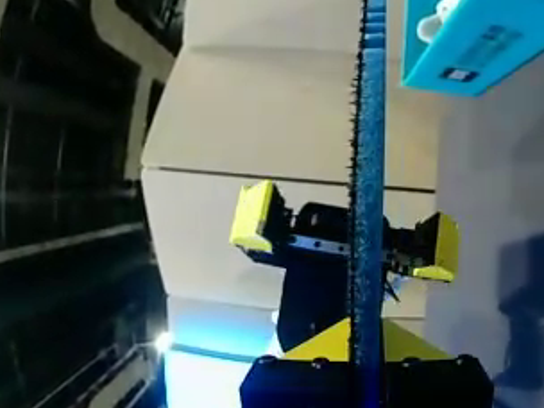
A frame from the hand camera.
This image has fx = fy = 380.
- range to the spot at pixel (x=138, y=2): 527.5 centimeters
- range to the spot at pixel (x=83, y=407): 485.5 centimeters
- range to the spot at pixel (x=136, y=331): 636.4 centimeters
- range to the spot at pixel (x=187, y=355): 190.5 centimeters
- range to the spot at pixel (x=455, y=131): 70.5 centimeters
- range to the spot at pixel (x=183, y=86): 183.5 centimeters
